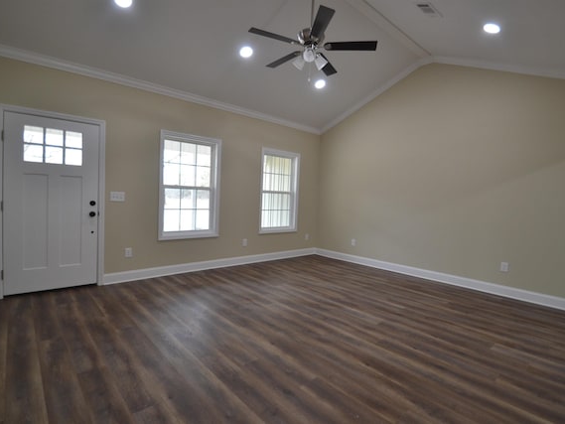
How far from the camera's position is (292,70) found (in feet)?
15.2

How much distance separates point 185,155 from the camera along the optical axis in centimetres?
494

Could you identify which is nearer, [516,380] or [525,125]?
[516,380]

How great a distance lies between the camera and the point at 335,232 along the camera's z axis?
21.1 feet

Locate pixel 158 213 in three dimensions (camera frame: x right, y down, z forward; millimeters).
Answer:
(-1852, 29, 4613)

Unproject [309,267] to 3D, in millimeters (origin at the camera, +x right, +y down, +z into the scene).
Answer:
(497, 1017, 5507)

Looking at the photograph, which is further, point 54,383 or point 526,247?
point 526,247

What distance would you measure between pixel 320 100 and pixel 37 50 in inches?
159

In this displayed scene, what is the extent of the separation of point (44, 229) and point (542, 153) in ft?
20.8

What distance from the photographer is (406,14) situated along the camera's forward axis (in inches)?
141

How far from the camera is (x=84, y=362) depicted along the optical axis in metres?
2.31

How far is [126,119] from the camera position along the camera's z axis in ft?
14.0

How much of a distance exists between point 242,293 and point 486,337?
2.74 metres

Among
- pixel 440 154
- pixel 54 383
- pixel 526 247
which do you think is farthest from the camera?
pixel 440 154

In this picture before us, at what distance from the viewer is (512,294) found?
13.1 feet

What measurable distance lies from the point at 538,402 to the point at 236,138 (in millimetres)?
4999

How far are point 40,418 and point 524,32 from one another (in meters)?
5.19

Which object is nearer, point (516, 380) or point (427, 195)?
point (516, 380)

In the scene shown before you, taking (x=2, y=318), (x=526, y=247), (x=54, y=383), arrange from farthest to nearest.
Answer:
(x=526, y=247)
(x=2, y=318)
(x=54, y=383)

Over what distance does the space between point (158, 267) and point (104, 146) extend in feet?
6.08

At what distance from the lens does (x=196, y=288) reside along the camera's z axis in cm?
415

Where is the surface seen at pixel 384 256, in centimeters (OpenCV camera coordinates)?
(189, 82, 548)

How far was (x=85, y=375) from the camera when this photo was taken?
7.05ft
